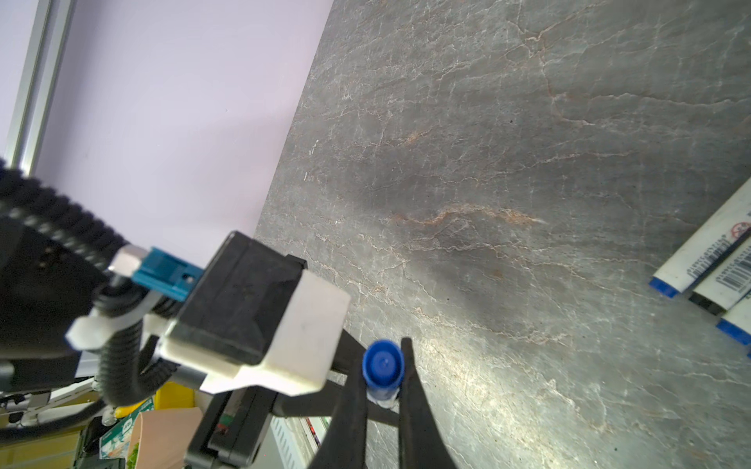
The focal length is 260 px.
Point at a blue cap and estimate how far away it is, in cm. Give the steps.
Pixel: (384, 357)
Edges: (362, 369), (404, 369)
Apparent size = 404 - 362 = 42 px
True size ≈ 1.3 cm
Distance from the camera = focal length * true size / apparent size = 260 * 1.3 / 42 = 8.0 cm
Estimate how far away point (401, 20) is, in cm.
40.7
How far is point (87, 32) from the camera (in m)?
0.443
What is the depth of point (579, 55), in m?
0.221
